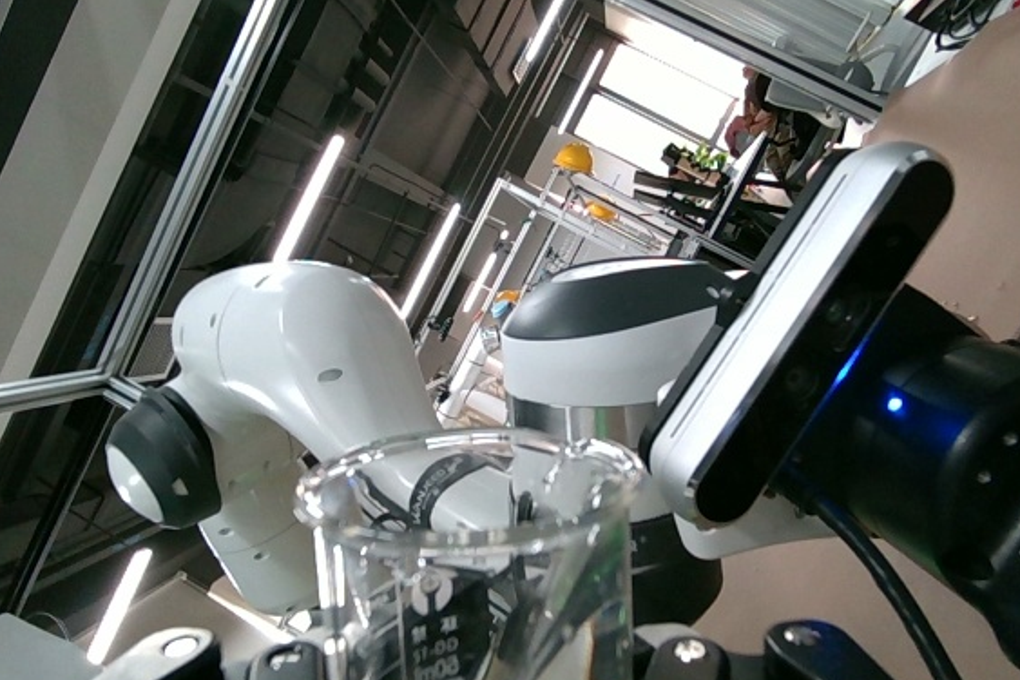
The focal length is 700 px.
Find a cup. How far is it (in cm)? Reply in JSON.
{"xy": [475, 561], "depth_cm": 9.4}
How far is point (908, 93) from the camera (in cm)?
112.7
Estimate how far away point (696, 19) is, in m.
1.295
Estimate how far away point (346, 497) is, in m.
0.115
